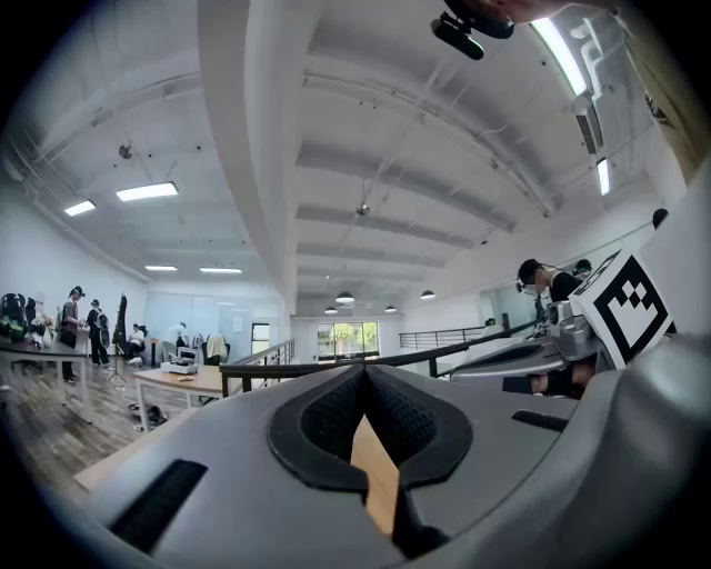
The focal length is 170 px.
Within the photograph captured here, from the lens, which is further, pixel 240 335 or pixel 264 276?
pixel 264 276

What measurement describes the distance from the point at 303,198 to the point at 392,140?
191.2 cm

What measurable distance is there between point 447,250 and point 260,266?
634.4 cm

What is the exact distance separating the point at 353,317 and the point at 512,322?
591.6 centimetres

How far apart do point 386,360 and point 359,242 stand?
3944 millimetres

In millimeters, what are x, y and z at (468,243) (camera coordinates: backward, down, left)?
(-4852, -1316, -3581)

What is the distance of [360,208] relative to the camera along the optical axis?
2241 millimetres

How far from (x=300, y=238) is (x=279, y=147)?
3.062 m

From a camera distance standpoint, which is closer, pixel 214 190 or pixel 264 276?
pixel 214 190

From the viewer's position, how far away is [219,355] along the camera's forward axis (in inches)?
87.51

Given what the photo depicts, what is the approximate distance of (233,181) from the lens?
0.866m

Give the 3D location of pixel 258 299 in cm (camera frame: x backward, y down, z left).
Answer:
(-520.7, 52.1, 339.6)

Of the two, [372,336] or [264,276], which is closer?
[264,276]

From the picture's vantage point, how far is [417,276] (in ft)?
21.552

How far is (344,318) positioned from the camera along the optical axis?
20.639ft

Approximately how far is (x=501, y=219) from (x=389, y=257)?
136.81 inches

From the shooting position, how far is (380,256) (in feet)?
17.437

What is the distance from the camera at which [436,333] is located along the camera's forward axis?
5.805 m

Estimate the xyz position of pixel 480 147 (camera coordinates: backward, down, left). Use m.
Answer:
(-1.564, -1.823, -1.620)

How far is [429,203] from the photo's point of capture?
3.273 m

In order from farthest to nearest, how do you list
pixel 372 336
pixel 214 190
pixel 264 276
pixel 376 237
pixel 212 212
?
pixel 372 336
pixel 264 276
pixel 376 237
pixel 212 212
pixel 214 190

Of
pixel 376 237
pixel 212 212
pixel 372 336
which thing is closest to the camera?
pixel 212 212

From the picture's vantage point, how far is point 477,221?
3.819 meters
